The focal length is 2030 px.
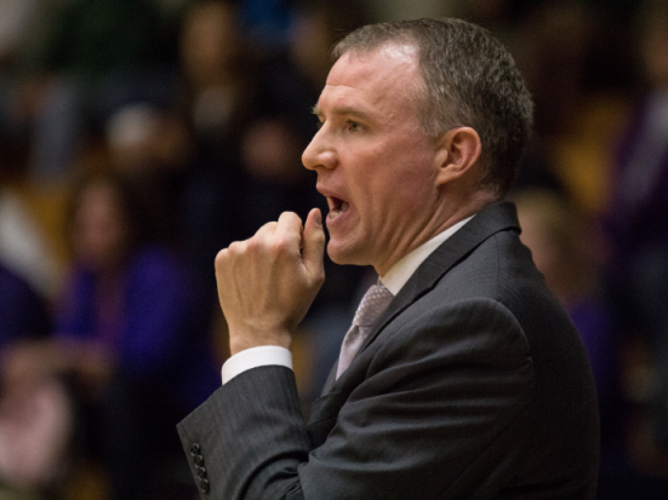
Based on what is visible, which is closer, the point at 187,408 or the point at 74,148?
the point at 187,408

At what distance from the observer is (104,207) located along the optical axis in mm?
9412

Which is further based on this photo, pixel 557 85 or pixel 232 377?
pixel 557 85

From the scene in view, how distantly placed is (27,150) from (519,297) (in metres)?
9.42

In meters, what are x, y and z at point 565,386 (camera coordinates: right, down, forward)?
(0.38, 0.22, 3.30)

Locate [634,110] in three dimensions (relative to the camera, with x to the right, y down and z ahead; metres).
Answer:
(1.45, -0.67, 9.76)

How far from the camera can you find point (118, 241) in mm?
9333

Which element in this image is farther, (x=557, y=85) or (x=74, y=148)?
(x=74, y=148)

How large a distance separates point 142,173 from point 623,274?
2468 mm

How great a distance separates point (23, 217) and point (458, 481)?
8.75 metres

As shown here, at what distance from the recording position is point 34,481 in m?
8.62

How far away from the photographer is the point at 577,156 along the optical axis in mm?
10447

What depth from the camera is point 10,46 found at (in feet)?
43.8

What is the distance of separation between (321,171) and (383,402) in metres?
0.74

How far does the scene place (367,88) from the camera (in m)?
3.63

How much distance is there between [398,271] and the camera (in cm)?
379

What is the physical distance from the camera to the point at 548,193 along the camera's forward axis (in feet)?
27.8

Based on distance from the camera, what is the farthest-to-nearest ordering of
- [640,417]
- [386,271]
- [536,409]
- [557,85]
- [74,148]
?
[74,148] > [557,85] > [640,417] > [386,271] > [536,409]

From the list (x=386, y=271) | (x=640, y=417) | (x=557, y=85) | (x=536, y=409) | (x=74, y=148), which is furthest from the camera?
(x=74, y=148)

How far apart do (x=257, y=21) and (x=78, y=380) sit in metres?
3.46

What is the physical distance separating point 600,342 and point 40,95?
558cm

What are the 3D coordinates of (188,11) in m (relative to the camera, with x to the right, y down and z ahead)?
(-0.88, -1.44, 12.25)

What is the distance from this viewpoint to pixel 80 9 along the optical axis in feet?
41.2
